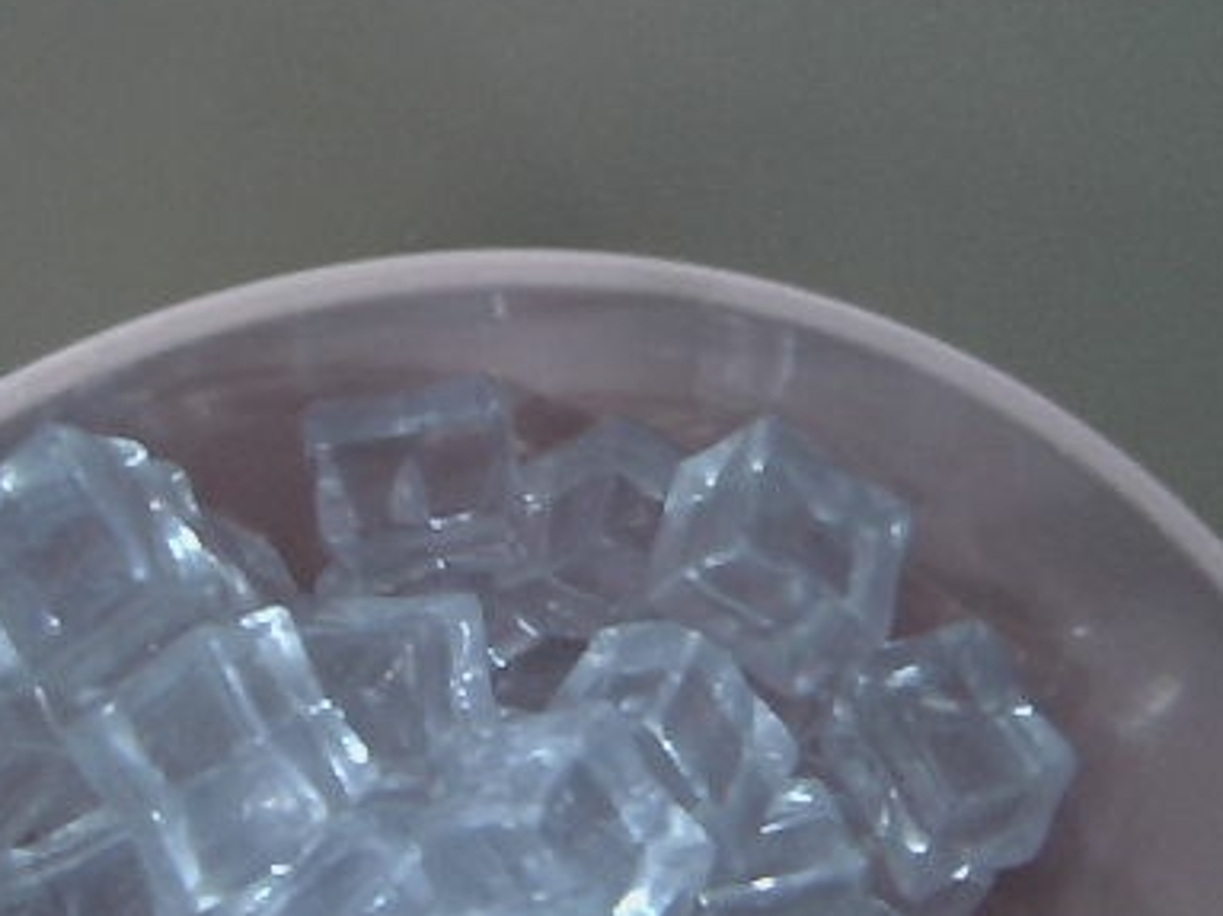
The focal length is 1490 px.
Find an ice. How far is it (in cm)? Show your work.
Position in the image: (777, 550)
Edge pixels: (671, 486), (887, 628)
Span in the image = √((887 − 671)² + (628 − 486)²) = 258 px
Physical span ≈ 3.2 cm
Distance = focal length × physical span ÷ span in the image = 1490 × 3.2 ÷ 258 = 18.5 cm
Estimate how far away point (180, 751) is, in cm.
15.8
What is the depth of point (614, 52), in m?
0.24
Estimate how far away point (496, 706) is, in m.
0.18
